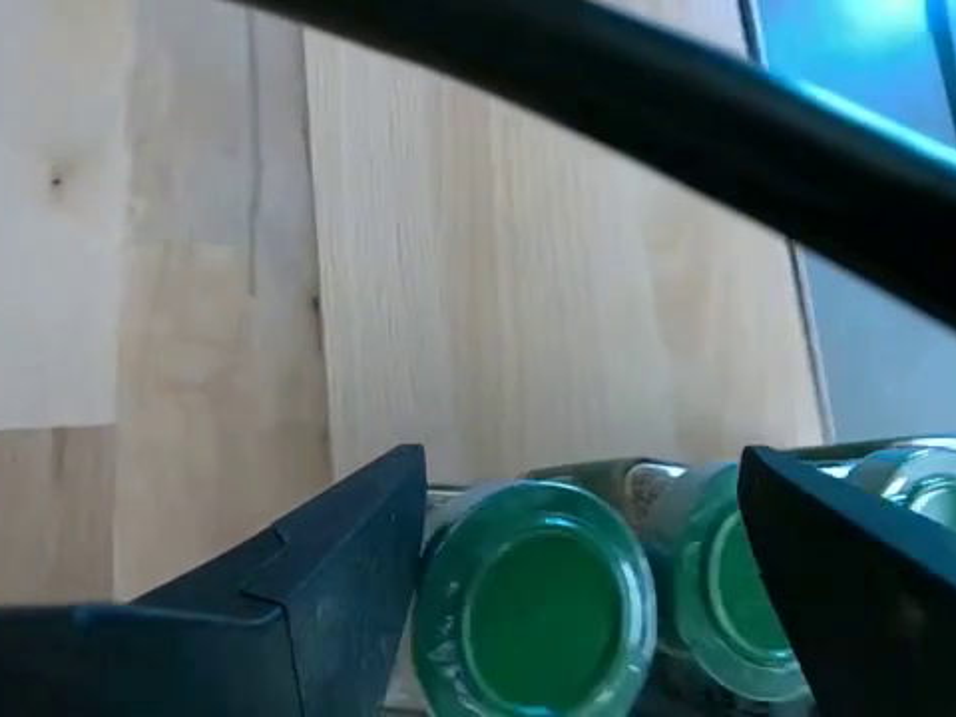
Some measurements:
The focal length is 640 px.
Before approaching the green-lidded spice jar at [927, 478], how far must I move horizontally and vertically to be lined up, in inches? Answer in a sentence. Pointing the fingers straight at the green-lidded spice jar at [927, 478] calls for a shift of 3 inches to the right and 1 inch down.
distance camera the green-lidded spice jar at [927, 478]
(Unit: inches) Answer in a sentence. Along the camera's viewing axis, the green-lidded spice jar at [927, 478] is 5 inches out.
